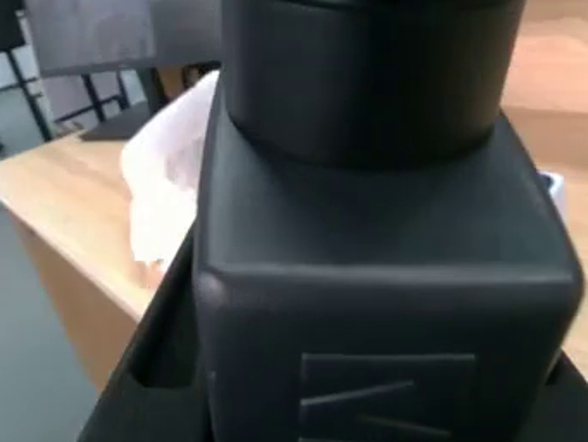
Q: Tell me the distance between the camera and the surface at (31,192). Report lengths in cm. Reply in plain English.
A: The surface at (31,192) sits about 84.5 cm away.
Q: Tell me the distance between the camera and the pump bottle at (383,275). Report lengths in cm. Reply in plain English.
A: About 5.3 cm.
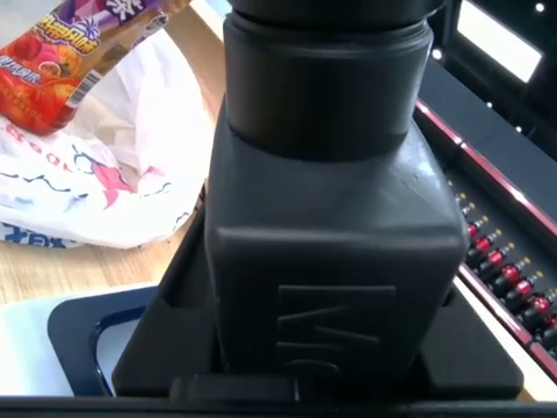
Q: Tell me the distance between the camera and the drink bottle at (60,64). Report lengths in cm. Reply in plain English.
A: The drink bottle at (60,64) sits about 26.0 cm away.
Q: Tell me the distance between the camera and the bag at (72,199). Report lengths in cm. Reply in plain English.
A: About 18.9 cm.
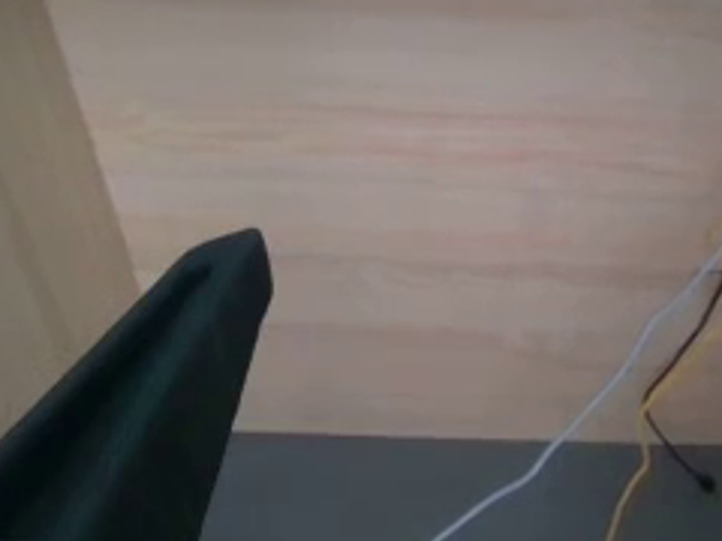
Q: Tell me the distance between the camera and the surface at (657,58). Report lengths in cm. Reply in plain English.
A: The surface at (657,58) sits about 87.3 cm away.
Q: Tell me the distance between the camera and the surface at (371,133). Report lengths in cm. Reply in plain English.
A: About 98.3 cm.
